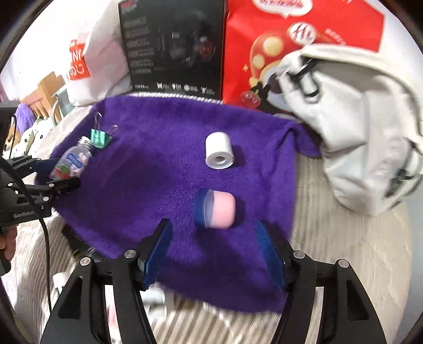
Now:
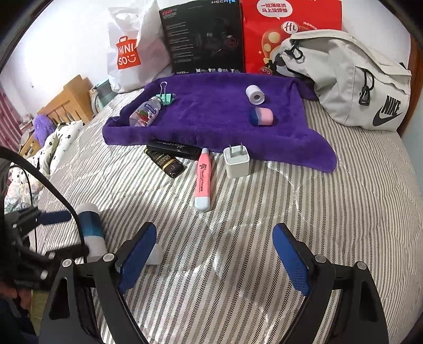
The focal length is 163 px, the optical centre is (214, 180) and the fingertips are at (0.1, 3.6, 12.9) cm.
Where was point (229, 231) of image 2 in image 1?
out of view
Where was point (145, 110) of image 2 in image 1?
[67, 165]
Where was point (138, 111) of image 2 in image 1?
[58, 167]
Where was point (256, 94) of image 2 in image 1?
[218, 155]
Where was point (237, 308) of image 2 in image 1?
out of view
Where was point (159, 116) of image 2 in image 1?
[85, 172]
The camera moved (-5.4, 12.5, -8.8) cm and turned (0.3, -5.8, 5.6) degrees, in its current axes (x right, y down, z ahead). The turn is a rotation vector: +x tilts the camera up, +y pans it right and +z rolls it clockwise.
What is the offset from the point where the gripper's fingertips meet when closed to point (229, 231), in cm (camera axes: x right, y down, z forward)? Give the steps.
In image 1: out of view, so can't triangulate
Estimated depth: about 15.9 cm
Right of the camera: about 1.5 cm
Down from the camera: about 5.2 cm
From the fingertips = (right, down, depth) - fingertips = (1.5, 5.2, 15.9) - (0.1, 3.6, 12.9) = (1.4, 1.6, 3.0) cm
Between the fingers? no
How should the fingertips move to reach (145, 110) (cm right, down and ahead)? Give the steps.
In image 1: (67, 165)
Lens distortion: too large to triangulate
Estimated depth: about 25.7 cm
Right of the camera: about -12.5 cm
Down from the camera: about -12.6 cm
From the fingertips = (right, down, depth) - fingertips = (-12.5, -12.6, 25.7) - (0.1, 3.6, 12.9) = (-12.6, -16.2, 12.8) cm
Between the fingers? no
